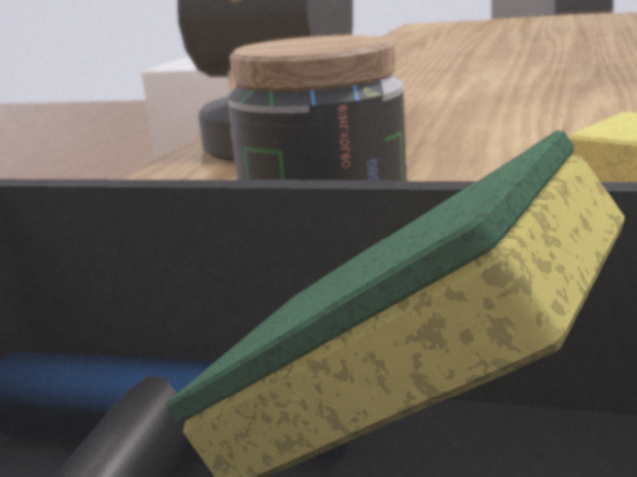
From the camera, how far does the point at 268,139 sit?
336 millimetres

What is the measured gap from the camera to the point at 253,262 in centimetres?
26.5

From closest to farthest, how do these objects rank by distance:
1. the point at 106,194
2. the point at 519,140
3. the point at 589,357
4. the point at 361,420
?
the point at 361,420 → the point at 589,357 → the point at 106,194 → the point at 519,140

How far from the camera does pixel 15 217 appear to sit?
285mm

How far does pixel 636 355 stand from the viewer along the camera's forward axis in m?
0.239

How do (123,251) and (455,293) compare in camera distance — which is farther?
(123,251)

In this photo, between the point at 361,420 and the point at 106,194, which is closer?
the point at 361,420

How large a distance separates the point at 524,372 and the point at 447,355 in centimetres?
12.0

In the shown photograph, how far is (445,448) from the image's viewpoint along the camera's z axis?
237mm

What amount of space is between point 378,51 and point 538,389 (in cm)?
15.6

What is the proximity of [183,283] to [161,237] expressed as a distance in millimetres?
18

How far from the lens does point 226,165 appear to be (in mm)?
595

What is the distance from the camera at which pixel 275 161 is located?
33.8 cm

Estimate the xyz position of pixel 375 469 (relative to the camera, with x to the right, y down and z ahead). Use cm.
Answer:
(1.6, 6.7, 23.0)

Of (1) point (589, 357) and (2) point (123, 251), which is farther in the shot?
(2) point (123, 251)

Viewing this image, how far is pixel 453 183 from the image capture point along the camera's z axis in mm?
243

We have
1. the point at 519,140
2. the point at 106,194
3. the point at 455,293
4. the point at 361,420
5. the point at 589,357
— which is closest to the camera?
the point at 455,293

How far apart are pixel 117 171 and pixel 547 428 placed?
3340 mm

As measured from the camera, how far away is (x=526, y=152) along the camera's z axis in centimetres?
17.7

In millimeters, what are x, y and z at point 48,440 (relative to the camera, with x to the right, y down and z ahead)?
(-87, 65, 257)

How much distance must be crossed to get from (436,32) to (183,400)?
1.276m

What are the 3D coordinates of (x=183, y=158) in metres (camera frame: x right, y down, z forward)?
(-0.106, -0.063, 0.627)

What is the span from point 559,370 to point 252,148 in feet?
0.529
